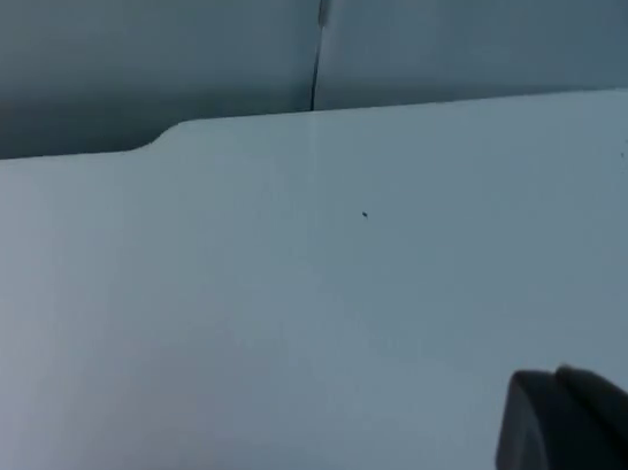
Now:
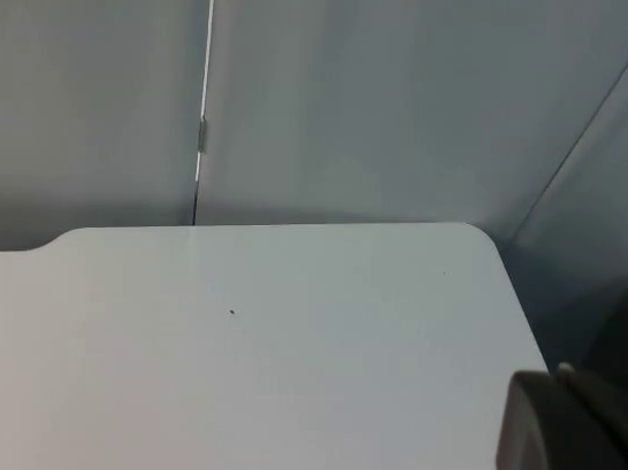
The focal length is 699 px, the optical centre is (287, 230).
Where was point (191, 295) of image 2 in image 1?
[314, 199]
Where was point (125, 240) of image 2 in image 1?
[236, 134]
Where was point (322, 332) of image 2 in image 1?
[469, 240]
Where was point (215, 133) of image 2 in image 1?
[339, 2]
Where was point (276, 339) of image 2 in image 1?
[414, 250]
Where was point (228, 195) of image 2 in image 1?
[352, 74]
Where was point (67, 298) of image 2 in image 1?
[178, 206]
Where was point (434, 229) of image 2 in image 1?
[606, 101]
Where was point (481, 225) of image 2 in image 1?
out of view
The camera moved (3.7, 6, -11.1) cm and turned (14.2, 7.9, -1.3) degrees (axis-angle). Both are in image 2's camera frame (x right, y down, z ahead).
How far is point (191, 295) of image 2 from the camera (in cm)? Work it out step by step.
Match in image 1: (314, 199)
Lens distortion: small
Corrected for the turn = (314, 199) rotated by (-14.2, -7.9, 1.3) degrees = (215, 374)
Parallax in y = 374 - 295 = 79 px
Pixels from centre = 374 - 230 = 144 px
Depth = (focal length * move down - pixels from centre * move ahead) / parallax = (699 * 6 - 144 * (-11.1)) / 79 = (4194 - (-1598.4)) / 79 = 5792.4 / 79 = 73.3 cm
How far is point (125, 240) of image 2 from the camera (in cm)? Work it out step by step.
Match in image 1: (236, 134)
Lens distortion: small
Corrected for the turn = (236, 134) rotated by (-14.2, -7.9, 1.3) degrees = (138, 306)
Parallax in y = 306 - 240 = 66 px
Pixels from centre = 306 - 230 = 76 px
Depth = (focal length * move down - pixels from centre * move ahead) / parallax = (699 * 6 - 76 * (-11.1)) / 66 = (4194 - (-843.6)) / 66 = 5037.6 / 66 = 76.3 cm
